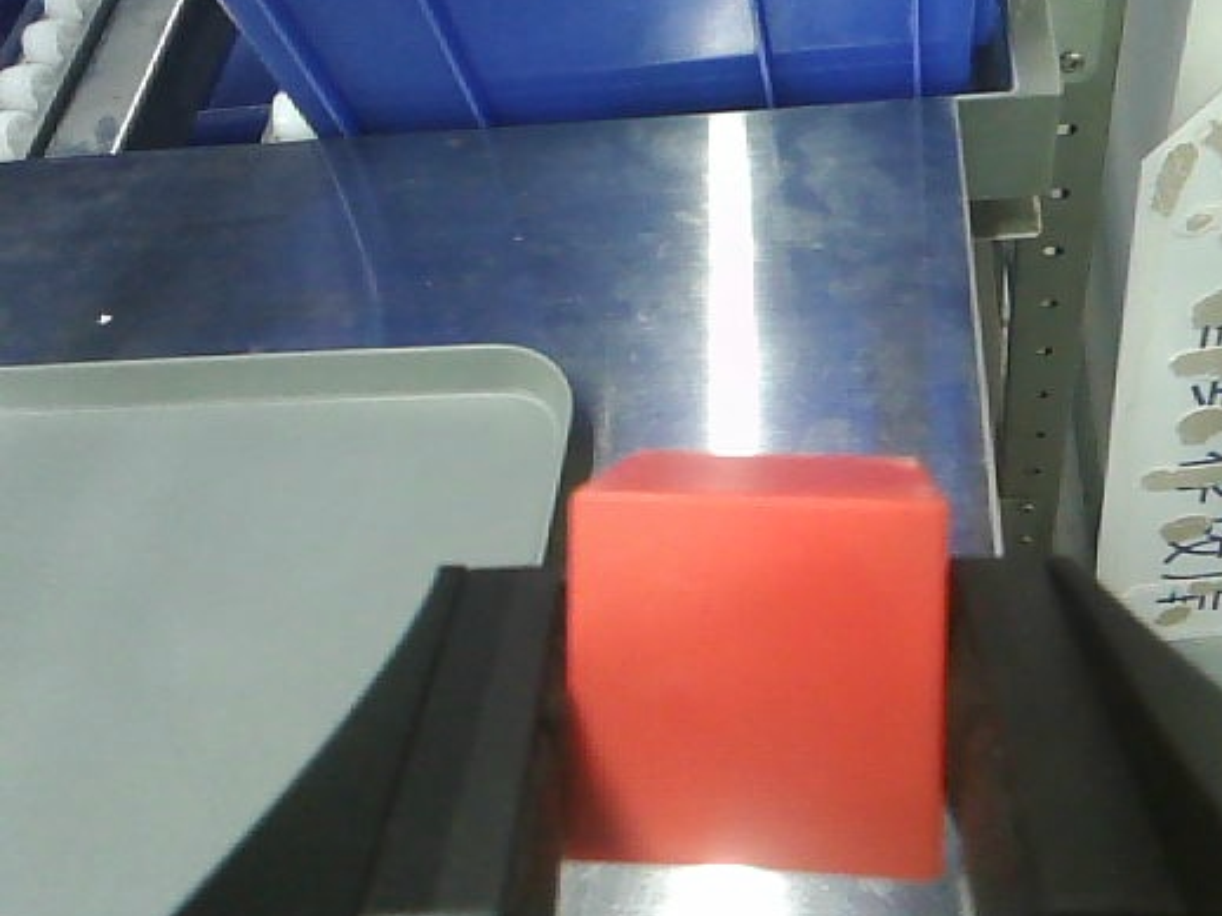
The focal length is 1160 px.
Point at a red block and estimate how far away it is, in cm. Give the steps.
Location: (756, 611)
Opposite edges: (569, 662), (944, 667)
Span in pixels = √((944 - 569)² + (667 - 662)²) = 375 px
Actual span ≈ 3.3 cm
Distance = focal length × actual span / span in pixels = 1160 × 3.3 / 375 = 10.2 cm
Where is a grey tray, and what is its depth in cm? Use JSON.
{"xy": [227, 528], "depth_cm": 39.3}
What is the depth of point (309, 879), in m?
0.073
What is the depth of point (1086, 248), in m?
0.753
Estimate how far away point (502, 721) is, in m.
0.090
